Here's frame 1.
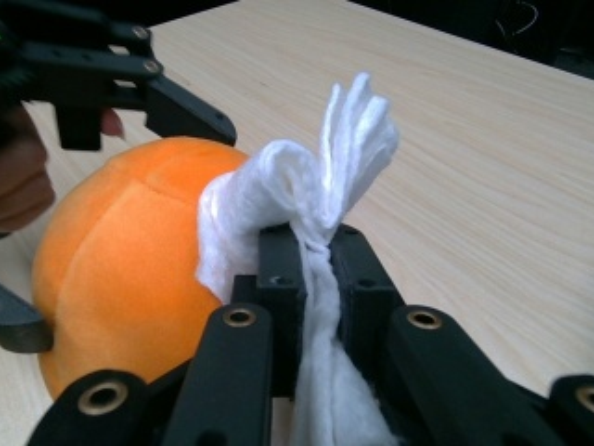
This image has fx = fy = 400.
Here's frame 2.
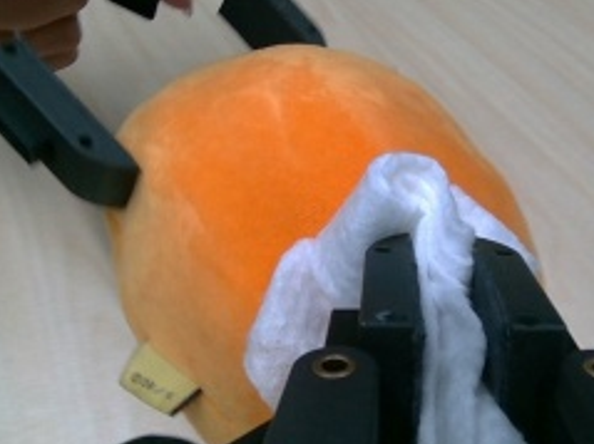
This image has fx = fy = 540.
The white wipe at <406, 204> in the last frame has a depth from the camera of 0.096 m.
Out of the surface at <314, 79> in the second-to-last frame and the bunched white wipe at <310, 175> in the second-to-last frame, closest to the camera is the bunched white wipe at <310, 175> in the second-to-last frame.
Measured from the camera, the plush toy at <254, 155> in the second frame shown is 0.112 m away.
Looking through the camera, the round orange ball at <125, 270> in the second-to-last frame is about 0.100 m away.
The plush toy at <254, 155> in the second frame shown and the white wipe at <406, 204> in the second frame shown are 0.034 m apart.
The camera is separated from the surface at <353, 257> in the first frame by 0.086 m.
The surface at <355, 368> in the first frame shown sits 0.077 m from the camera.
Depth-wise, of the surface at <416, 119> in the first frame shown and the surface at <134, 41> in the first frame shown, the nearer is the surface at <134, 41> in the first frame shown.
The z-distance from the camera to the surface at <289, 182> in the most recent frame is 0.108 m.
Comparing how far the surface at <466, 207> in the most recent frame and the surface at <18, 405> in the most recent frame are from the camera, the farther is the surface at <18, 405> in the most recent frame.
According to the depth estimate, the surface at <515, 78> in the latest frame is 0.307 m from the camera.
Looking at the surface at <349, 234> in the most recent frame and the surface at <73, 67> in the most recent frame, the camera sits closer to the surface at <349, 234> in the most recent frame.
